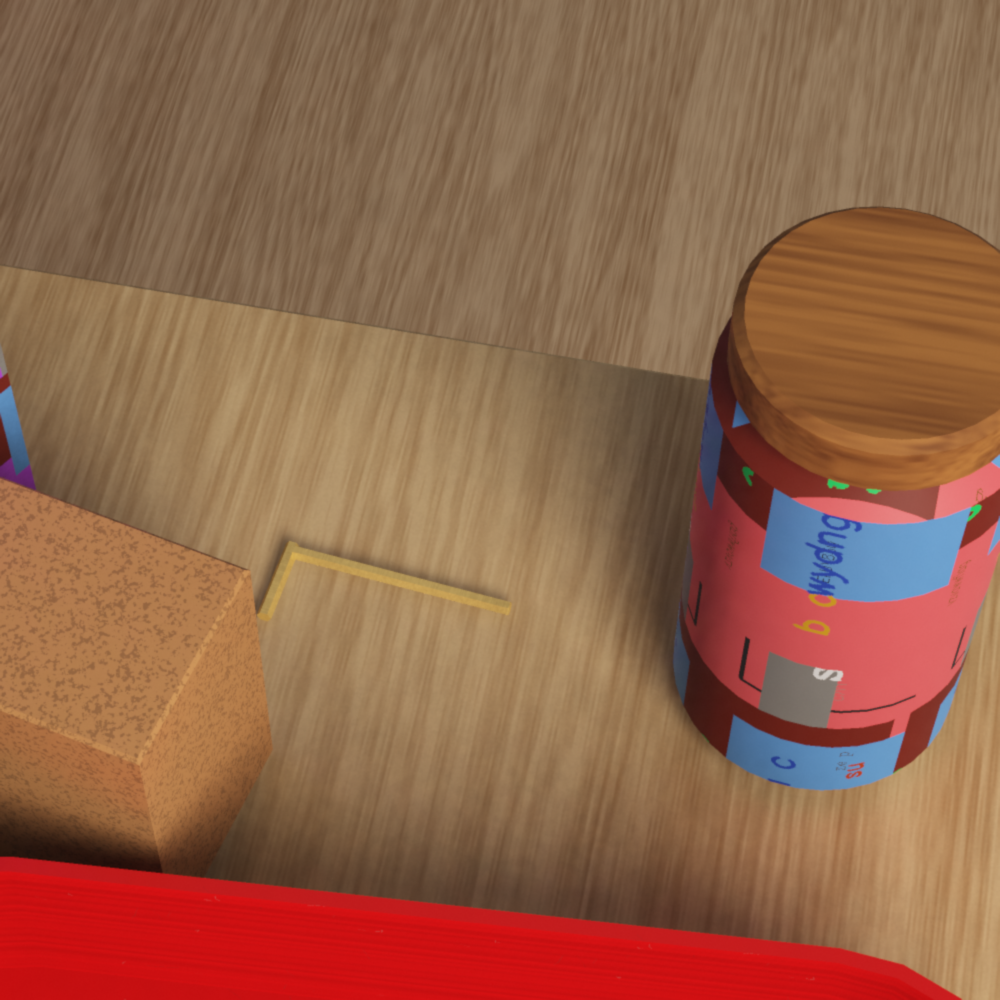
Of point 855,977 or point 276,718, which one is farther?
point 276,718

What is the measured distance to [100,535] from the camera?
0.503 metres

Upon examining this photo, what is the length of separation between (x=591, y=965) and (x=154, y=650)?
10.3 centimetres

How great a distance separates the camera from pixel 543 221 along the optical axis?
177.6 cm

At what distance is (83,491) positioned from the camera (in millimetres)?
598

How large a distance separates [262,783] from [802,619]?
0.130m

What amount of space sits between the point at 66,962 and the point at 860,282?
211 mm

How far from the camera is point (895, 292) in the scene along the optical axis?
1.539ft

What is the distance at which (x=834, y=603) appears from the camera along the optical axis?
48.9 cm

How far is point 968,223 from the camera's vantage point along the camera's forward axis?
1780 mm

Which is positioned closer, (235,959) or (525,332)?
(235,959)

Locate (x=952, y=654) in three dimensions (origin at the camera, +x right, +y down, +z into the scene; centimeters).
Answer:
(9.1, 3.1, 52.1)

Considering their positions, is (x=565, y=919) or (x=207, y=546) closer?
(x=565, y=919)

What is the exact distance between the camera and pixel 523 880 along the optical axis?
0.545 metres

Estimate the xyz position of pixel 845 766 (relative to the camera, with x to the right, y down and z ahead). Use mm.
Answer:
(72, 56, 542)

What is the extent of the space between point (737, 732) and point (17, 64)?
4.637 ft

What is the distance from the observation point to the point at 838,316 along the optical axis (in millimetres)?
466
